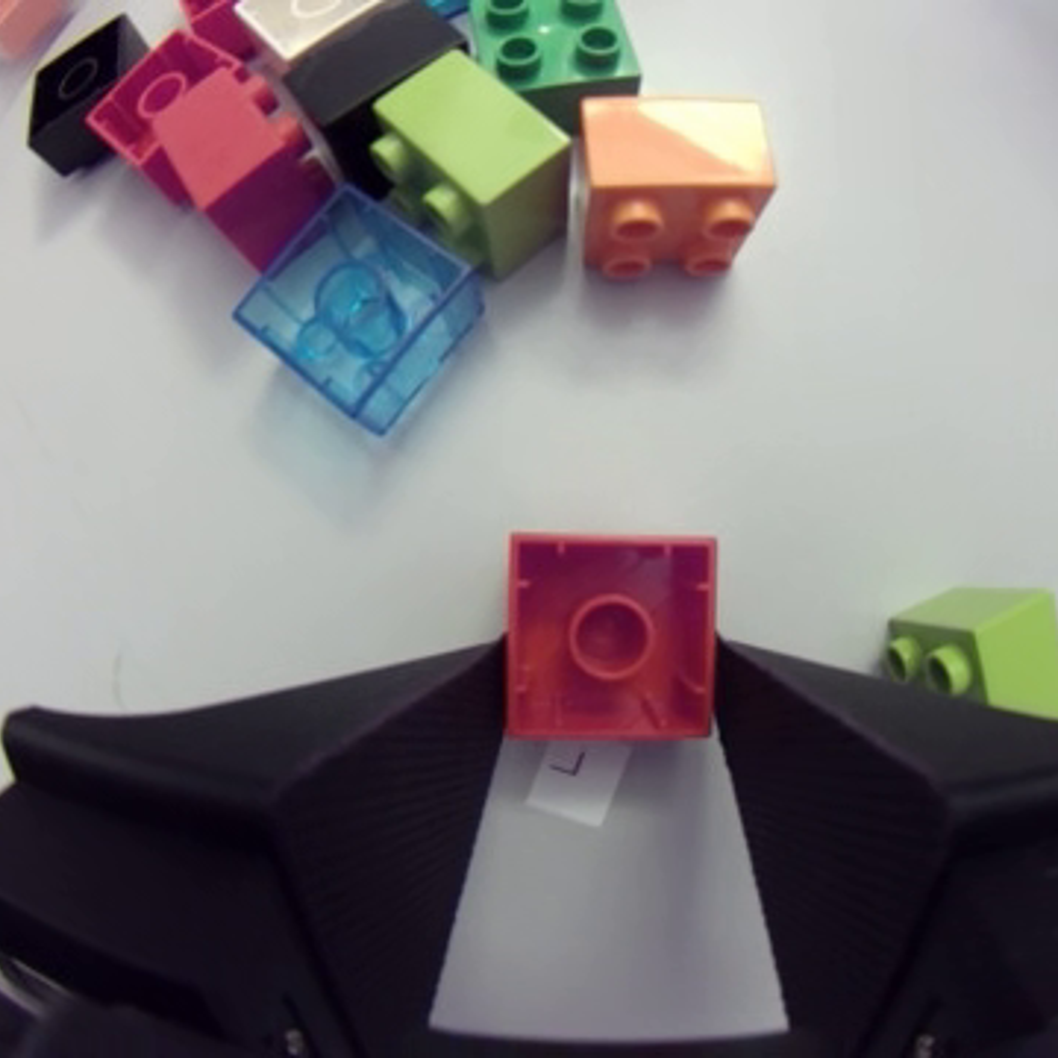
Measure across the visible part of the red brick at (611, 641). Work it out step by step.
Real span ≈ 3.0 cm
Edges: (611, 539), (611, 739)
Span in pixels = 739 - 539 = 200 px
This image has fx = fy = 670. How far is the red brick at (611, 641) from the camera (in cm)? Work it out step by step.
Distance = focal length · real span / span in pixels = 670 · 3.0 / 200 = 10.1 cm
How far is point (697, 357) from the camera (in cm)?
12.8
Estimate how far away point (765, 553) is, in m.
0.12
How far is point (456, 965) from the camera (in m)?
0.11
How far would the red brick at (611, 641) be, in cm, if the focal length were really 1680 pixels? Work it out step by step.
Distance = focal length · real span / span in pixels = 1680 · 3.0 / 200 = 25.2 cm
